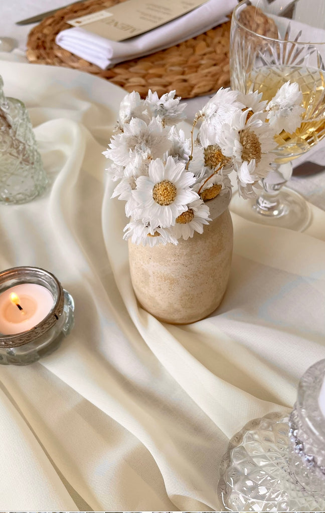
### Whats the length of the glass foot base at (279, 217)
3.2 in

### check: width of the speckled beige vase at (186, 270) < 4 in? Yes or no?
yes

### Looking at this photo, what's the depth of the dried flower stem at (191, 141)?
19.6 in

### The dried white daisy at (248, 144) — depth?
18.8 in

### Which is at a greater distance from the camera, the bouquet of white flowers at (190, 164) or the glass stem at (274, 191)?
the glass stem

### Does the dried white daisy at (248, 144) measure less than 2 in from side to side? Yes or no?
yes

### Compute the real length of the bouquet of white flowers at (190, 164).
5.6 in

